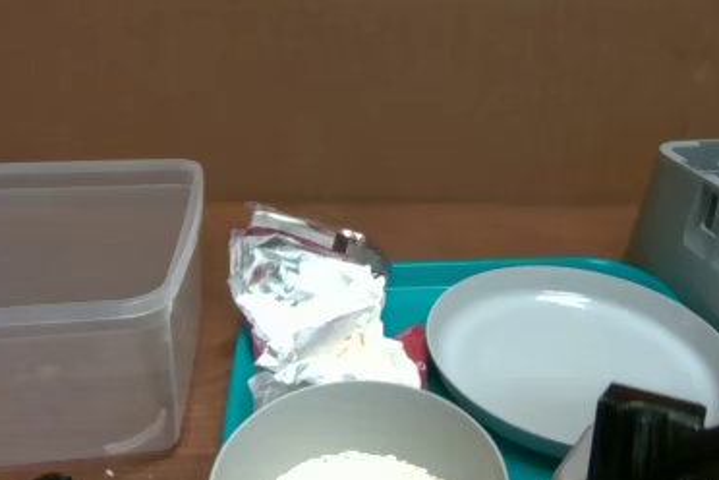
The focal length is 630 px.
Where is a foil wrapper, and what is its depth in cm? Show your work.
Location: (310, 271)
Opposite edges: (243, 315), (385, 285)
Span in the image = sqrt((385 - 243)**2 + (315 - 285)**2) = 145 px
Real span ~ 8.7 cm
Distance from the camera = focal length * real span / span in the image = 630 * 8.7 / 145 = 37.8 cm
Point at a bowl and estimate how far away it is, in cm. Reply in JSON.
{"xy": [348, 417], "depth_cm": 30.3}
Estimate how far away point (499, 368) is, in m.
0.39
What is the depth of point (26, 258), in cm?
42.0
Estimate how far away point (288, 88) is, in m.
0.57
